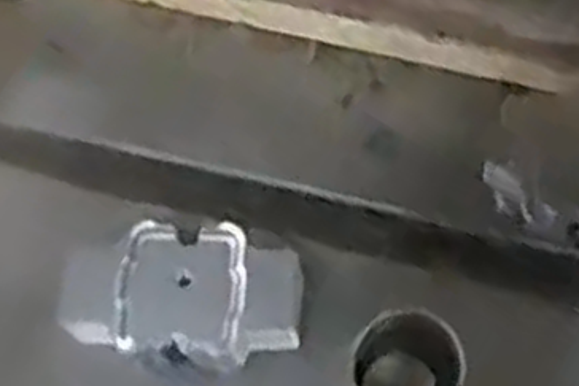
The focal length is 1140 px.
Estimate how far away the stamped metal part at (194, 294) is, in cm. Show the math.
Opposite edges: (61, 282), (304, 300)
Actual span: about 11.2 cm
Span in the image = sqrt((304 - 61)^2 + (300 - 282)^2) = 244 px
Distance = focal length * actual span / span in the image = 1140 * 11.2 / 244 = 52.3 cm
